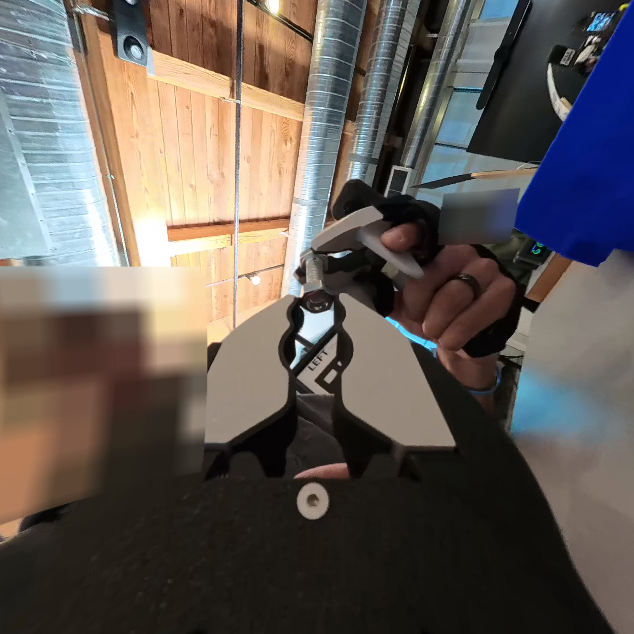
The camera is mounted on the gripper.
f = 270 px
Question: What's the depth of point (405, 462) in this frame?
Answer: 6.2 centimetres.

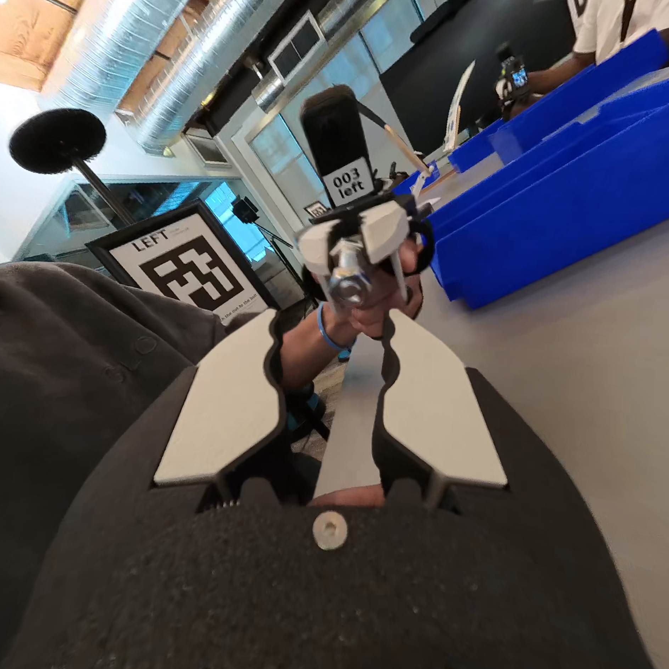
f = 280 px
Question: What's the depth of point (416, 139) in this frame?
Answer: 330.8 centimetres.

